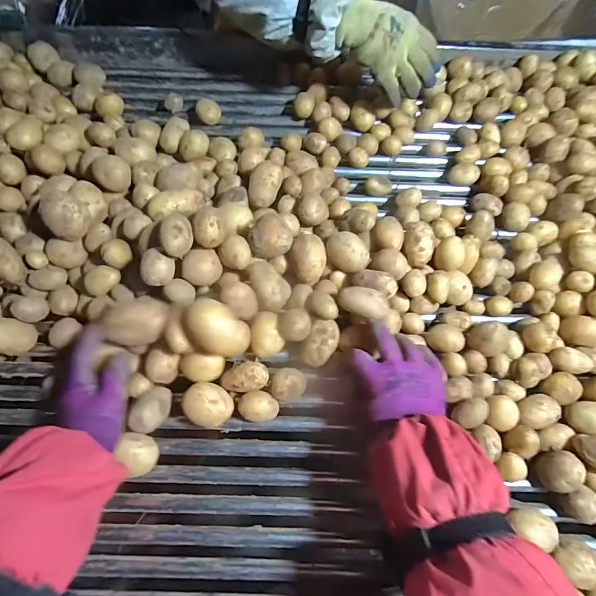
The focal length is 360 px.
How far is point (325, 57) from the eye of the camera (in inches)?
22.27

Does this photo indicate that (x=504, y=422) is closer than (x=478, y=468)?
No

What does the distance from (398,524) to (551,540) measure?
0.633 feet

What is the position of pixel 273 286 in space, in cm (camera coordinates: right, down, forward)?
(-3.0, -1.4, 45.1)

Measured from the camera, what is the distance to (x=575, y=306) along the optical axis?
50.0 centimetres

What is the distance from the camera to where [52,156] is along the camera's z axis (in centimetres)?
53.3

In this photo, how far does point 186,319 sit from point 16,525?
222 mm

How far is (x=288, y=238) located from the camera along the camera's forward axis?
1.579 feet

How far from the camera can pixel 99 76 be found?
68.9 cm

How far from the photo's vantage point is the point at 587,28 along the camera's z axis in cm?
87.0

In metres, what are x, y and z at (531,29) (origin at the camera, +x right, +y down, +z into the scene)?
(0.598, -0.687, 0.925)

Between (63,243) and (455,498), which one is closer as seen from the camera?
(455,498)

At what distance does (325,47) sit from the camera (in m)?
0.551

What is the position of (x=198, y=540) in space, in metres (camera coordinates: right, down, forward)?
(-0.111, 0.271, 0.403)

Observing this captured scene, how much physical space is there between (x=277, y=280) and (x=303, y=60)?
1.653ft

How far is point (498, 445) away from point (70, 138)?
0.745 metres

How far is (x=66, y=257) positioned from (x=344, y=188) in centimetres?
42.1

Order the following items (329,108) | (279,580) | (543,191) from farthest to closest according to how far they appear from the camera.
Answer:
(329,108) > (543,191) > (279,580)

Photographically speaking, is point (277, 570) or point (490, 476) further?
point (277, 570)

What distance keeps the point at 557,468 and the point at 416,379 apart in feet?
0.642

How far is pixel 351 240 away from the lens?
48.8cm

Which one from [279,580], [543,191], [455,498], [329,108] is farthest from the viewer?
[329,108]

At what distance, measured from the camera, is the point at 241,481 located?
0.426m
